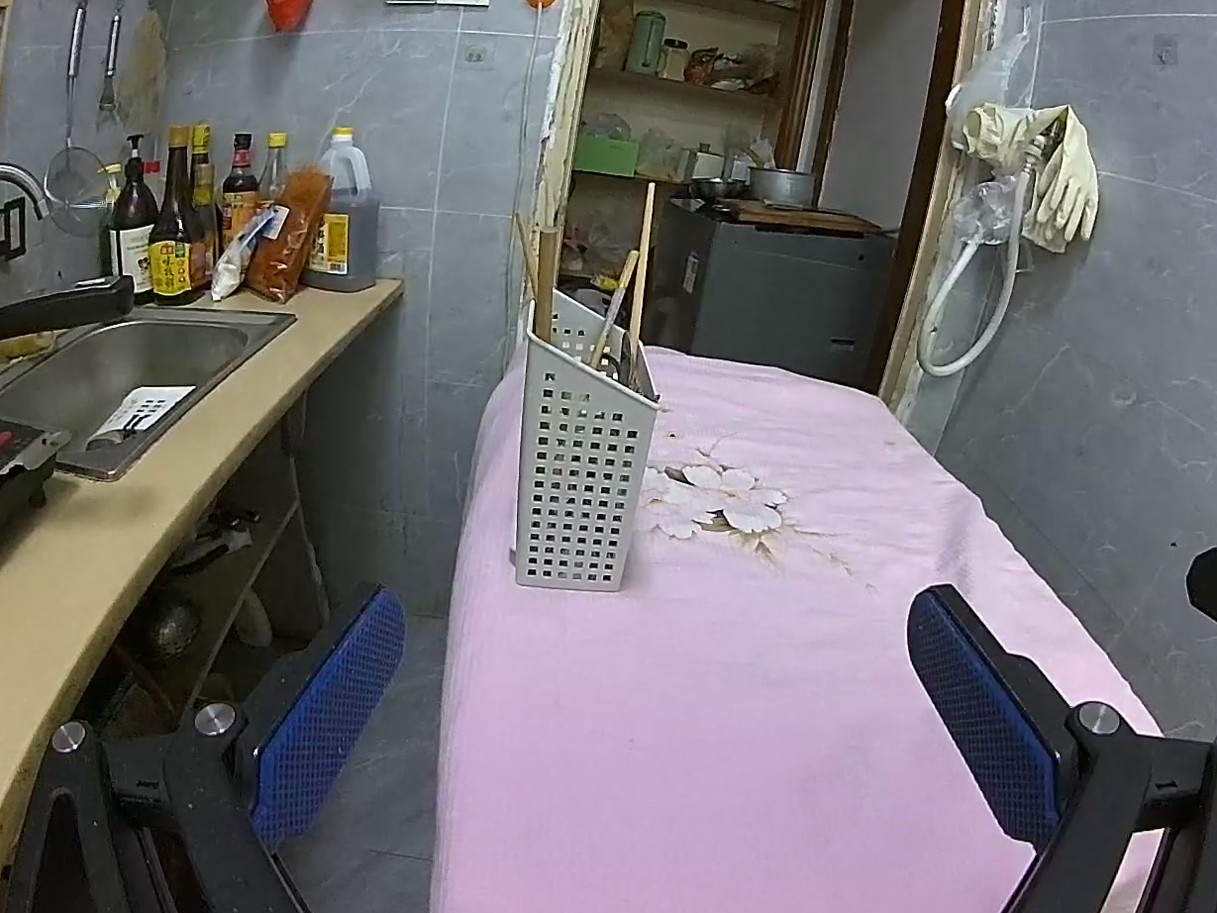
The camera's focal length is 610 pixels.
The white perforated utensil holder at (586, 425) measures 7.1 centimetres across.
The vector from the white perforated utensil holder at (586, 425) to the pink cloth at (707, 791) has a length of 20.2 centimetres.
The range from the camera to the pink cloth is 25.8 centimetres.
